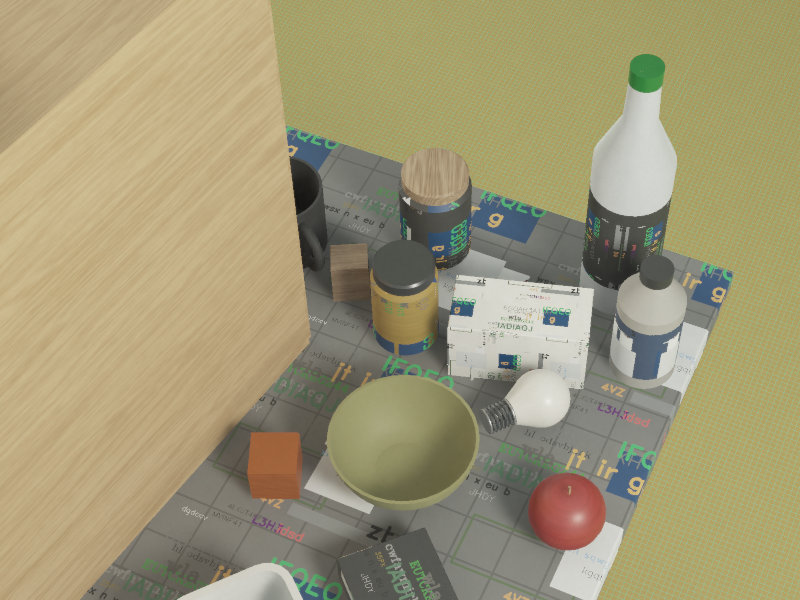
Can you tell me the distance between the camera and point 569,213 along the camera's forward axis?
253.4 cm

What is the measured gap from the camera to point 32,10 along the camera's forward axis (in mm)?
1077

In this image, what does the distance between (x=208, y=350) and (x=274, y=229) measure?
0.120 meters

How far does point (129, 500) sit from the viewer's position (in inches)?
53.50

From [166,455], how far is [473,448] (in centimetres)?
27.3

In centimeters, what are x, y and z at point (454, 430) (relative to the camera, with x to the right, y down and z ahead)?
(5.0, 12.0, 143.4)

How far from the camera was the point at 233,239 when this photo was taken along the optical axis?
1.304 m

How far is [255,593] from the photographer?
4.349 ft

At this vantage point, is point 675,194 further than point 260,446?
Yes

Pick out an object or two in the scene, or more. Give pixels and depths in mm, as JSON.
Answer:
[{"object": "block", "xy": [275, 465], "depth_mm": 1392}, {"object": "bulb", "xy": [529, 403], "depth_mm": 1424}]

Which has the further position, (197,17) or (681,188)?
(681,188)

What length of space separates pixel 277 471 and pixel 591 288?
1.202 ft

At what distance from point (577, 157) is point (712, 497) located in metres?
0.672

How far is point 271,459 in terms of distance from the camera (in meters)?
1.396

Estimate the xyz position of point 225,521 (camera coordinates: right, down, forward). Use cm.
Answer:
(-15.8, 20.0, 140.8)

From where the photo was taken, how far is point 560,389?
4.687 feet

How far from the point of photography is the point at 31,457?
3.909 ft

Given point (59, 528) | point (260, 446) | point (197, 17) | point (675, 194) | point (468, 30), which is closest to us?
point (197, 17)
